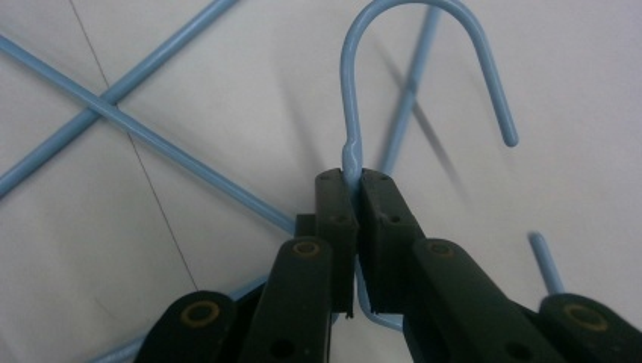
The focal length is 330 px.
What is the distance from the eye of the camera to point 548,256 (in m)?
0.14

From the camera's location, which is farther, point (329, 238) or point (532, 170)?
point (532, 170)

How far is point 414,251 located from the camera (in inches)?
2.71

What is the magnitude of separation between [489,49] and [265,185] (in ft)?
0.37

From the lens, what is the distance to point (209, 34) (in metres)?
0.12

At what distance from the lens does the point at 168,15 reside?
0.12 m

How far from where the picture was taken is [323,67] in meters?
0.13

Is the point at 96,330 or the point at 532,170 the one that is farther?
the point at 532,170

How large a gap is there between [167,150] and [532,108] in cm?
15.1

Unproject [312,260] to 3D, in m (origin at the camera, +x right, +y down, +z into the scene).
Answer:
(-0.002, 0.016, 0.065)

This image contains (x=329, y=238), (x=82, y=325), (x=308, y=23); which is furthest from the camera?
(x=308, y=23)

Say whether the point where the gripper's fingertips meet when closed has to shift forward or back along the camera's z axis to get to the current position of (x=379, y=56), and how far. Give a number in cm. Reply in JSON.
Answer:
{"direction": "forward", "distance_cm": 2.3}

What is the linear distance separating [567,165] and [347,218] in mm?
122

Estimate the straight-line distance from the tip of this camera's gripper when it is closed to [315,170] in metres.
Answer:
0.02

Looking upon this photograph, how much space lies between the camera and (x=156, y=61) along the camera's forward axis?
120mm

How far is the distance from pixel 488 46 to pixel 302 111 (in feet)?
0.29

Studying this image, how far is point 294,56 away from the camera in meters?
0.13

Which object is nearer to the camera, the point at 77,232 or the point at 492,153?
the point at 77,232

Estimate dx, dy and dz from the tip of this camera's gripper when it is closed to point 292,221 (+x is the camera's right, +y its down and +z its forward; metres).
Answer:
(-0.019, 0.008, 0.008)

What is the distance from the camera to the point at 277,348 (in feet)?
0.15

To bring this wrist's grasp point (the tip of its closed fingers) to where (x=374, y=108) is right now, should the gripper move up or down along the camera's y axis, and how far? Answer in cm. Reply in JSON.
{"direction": "up", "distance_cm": 3.6}

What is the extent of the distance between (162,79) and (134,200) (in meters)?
0.04

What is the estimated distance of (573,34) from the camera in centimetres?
15.2

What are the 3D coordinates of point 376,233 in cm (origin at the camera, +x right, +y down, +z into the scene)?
(1.3, 1.2, 7.5)

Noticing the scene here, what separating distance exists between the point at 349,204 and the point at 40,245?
0.340 feet

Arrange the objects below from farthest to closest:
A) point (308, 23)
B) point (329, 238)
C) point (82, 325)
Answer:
point (308, 23) → point (82, 325) → point (329, 238)

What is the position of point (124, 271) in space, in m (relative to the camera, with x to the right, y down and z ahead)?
(-0.066, 0.031, 0.111)
